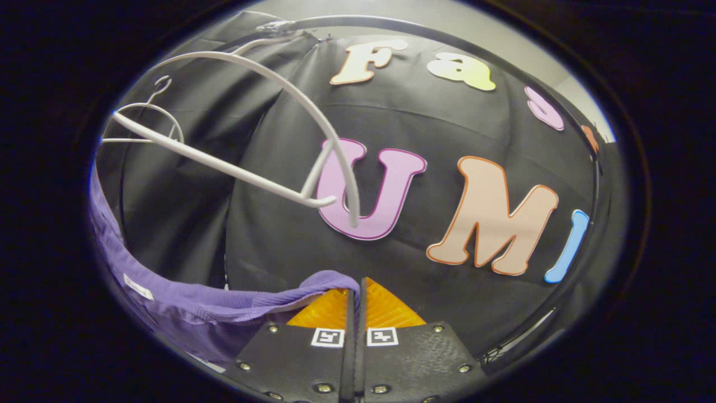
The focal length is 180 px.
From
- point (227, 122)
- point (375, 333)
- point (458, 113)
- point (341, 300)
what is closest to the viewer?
point (375, 333)

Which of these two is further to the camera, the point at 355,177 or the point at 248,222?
the point at 248,222

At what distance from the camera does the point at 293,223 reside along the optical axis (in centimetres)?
56.1

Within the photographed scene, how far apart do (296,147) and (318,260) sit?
1.427 ft

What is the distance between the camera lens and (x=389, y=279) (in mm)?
455

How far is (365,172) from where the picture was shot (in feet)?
1.548

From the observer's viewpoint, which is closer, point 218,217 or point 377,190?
point 377,190

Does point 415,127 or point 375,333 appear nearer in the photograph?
point 375,333

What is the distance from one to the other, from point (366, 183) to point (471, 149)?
29.5cm

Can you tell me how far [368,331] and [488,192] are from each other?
1.337 ft

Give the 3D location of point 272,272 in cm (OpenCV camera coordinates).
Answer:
(-33.5, 28.9, 59.0)

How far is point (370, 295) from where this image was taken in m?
0.109

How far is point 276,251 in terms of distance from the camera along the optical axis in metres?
0.581

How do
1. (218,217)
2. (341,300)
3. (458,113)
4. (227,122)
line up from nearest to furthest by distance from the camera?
(341,300) < (458,113) < (227,122) < (218,217)

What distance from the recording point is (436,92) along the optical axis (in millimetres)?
406

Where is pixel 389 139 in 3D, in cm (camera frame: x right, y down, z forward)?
(7.8, -20.1, 44.3)

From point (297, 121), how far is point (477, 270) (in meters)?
0.786

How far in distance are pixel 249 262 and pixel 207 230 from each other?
0.783ft

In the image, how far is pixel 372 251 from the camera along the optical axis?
0.472 m

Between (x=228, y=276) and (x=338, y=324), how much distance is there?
0.916 meters

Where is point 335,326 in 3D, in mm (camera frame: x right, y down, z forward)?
(-12, 72, 74)

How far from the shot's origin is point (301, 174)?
0.554m

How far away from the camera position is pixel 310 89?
22.27 inches
